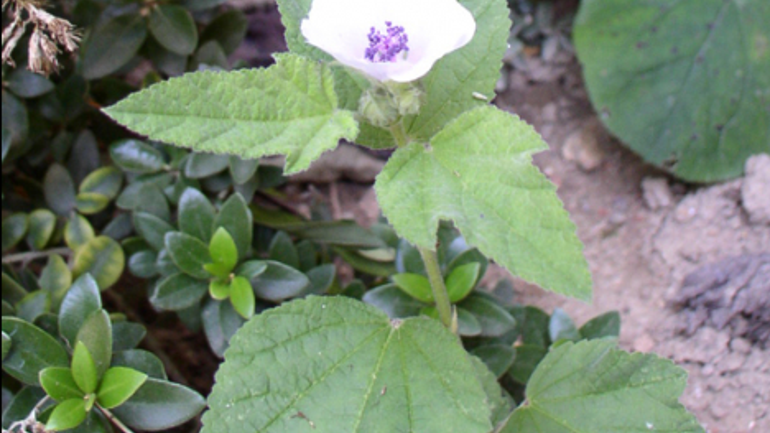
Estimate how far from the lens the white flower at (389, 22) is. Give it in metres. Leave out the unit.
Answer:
0.285
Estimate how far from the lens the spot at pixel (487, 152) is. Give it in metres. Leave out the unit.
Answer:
0.284
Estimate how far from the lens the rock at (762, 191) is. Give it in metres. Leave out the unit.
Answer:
0.473
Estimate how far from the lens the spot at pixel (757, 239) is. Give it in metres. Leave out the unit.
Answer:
0.463
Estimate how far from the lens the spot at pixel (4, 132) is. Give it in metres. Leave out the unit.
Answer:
0.410
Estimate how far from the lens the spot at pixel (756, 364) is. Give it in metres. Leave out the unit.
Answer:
0.421
